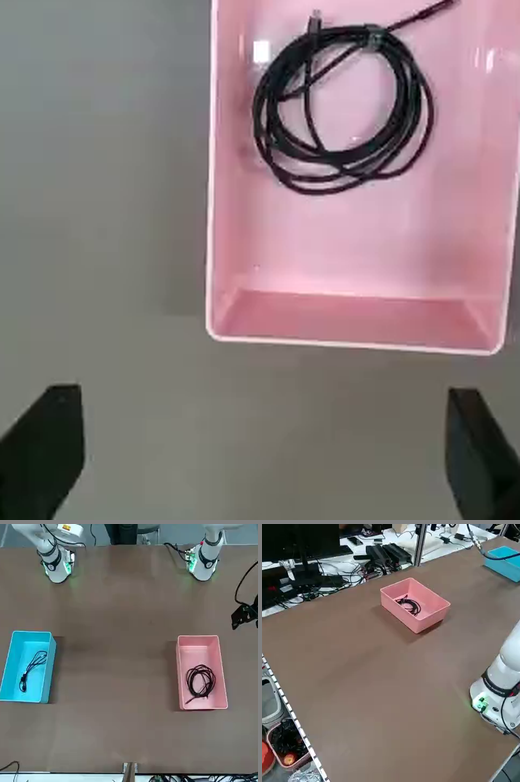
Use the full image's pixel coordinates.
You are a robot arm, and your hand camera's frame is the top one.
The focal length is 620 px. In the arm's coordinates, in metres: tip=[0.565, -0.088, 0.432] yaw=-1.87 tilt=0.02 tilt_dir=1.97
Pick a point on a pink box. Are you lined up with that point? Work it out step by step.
Pink box: pixel (355, 321)
Going straight down, the gripper lands at: (308, 185)
Error right in the picture ≈ 0.042 m
Error up in the picture ≈ -0.115 m
Picture right, in the arm's axes = (cos(yaw), sin(yaw)) = (cos(-1.87), sin(-1.87)) = (-0.295, -0.956)
Picture up, in the arm's axes = (-sin(yaw), cos(yaw)) = (0.956, -0.295)
Move = error right × picture right + error up × picture up = 0.042 × (-0.295, -0.956) + (-0.115) × (0.956, -0.295) = (-0.122, -0.006) m
New position = tip + move = (0.565, -0.088) + (-0.122, -0.006) = (0.443, -0.094) m
Distance to move = √((-0.122)² + (-0.006)²) = 0.122 m
Lined up (within 0.02 m)? 0.122 ≥ 0.02, so no
